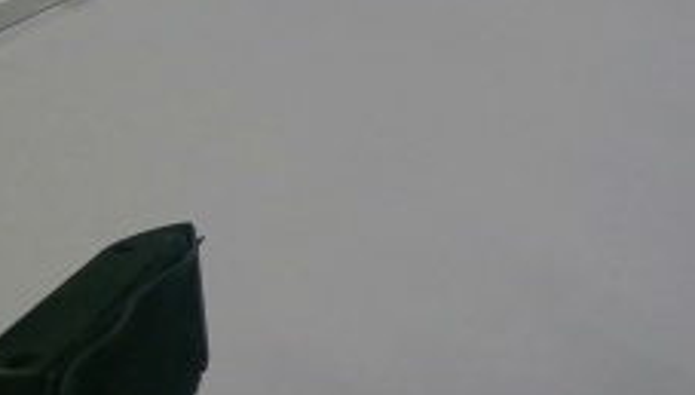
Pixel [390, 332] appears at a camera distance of 7.3 in.
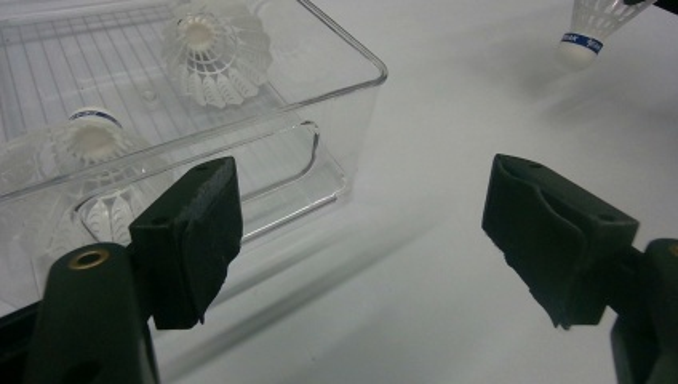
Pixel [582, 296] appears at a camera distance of 2.9 in.
